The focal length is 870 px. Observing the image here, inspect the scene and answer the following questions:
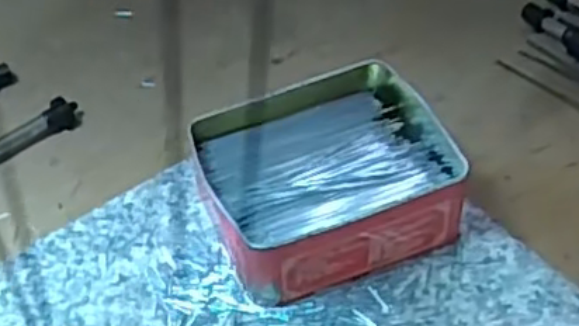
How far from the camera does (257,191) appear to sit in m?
0.452

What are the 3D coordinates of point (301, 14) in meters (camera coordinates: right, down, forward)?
(0.008, -0.108, 0.637)

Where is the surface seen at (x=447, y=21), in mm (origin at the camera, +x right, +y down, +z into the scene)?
(111, -99, 627)

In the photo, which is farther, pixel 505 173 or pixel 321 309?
pixel 505 173

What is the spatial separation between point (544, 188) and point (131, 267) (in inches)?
9.60

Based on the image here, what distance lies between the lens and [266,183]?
0.456 m

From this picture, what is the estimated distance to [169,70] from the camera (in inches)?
23.74

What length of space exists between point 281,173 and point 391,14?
22.3cm

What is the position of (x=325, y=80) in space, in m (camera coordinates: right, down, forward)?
(0.019, -0.045, 0.481)

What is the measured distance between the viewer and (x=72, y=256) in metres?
0.458

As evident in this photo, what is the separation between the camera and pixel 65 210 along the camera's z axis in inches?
20.27

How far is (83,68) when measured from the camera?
61.0 centimetres

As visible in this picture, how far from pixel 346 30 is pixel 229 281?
0.819ft

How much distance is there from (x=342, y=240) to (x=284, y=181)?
54mm

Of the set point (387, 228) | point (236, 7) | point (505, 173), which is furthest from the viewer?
point (236, 7)

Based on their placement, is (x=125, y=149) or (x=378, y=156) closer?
(x=378, y=156)

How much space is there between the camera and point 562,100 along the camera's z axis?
570mm

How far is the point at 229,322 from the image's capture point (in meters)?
0.427

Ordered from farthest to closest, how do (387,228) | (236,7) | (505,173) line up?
(236,7), (505,173), (387,228)

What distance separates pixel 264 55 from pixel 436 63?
115mm

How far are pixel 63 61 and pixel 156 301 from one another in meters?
0.251

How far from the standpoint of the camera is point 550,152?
0.541 m
